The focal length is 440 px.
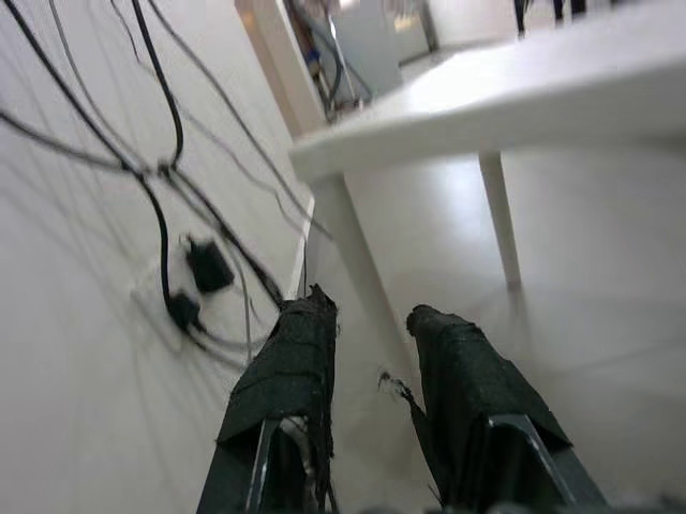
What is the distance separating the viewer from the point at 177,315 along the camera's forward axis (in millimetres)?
497

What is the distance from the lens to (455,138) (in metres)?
0.29

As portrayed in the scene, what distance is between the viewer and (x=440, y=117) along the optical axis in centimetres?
28.8

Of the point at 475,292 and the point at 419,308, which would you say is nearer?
the point at 419,308

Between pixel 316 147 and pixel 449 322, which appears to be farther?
pixel 316 147

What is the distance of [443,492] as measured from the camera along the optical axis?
76 millimetres

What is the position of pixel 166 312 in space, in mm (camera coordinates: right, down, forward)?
(-197, 56, 484)

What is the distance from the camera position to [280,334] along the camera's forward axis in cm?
7.8

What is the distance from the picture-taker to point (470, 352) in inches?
3.02

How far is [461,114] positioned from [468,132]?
14 mm

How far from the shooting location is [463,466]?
0.07 metres

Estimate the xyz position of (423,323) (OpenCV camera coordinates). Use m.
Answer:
(0.017, 0.014, 0.097)

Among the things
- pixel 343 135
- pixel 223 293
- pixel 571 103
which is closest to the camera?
pixel 571 103

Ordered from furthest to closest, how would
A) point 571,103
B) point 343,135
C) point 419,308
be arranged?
point 343,135 → point 571,103 → point 419,308

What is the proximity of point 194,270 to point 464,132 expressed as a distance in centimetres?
37.5

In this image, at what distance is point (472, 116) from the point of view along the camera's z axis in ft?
0.89

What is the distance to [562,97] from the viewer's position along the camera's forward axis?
23.5cm

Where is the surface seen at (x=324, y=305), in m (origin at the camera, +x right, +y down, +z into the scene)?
(-0.005, 0.010, 0.094)

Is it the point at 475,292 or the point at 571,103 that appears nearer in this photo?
the point at 571,103

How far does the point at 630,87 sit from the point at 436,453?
217 millimetres

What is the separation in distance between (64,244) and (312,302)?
1.194 feet

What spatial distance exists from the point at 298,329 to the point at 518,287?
2.553 feet

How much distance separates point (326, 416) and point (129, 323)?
410mm
